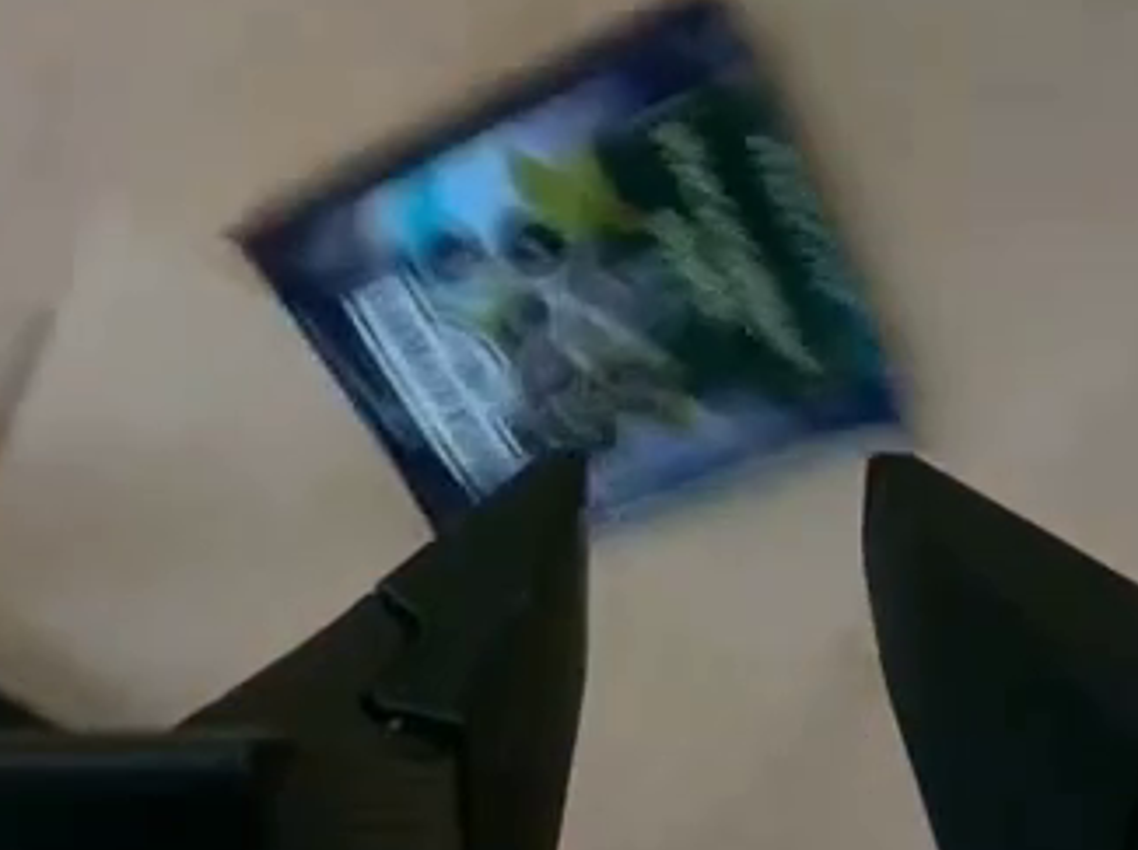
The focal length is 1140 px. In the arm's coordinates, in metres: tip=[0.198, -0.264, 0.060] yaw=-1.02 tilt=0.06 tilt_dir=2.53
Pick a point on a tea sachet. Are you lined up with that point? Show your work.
Tea sachet: pixel (576, 320)
Spot straight below the gripper: (739, 321)
Offset right in the image ~ -0.023 m
Offset up in the image ~ -0.001 m
Image right, in the arm's axes = (cos(yaw), sin(yaw)) = (cos(-1.02), sin(-1.02)) = (0.523, -0.852)
Image up, in the arm's axes = (-sin(yaw), cos(yaw)) = (0.852, 0.523)
Move = offset right * image right + offset up * image up = -0.023 * (0.523, -0.852) + (-0.001) * (0.852, 0.523) = (-0.013, 0.019) m
Target = tip + move = (0.198, -0.264) + (-0.013, 0.019) = (0.185, -0.245) m
Length of the move = sqrt((-0.013)**2 + 0.019**2) = 0.023 m
Lined up (within 0.02 m)? 0.023 >= 0.02, so no
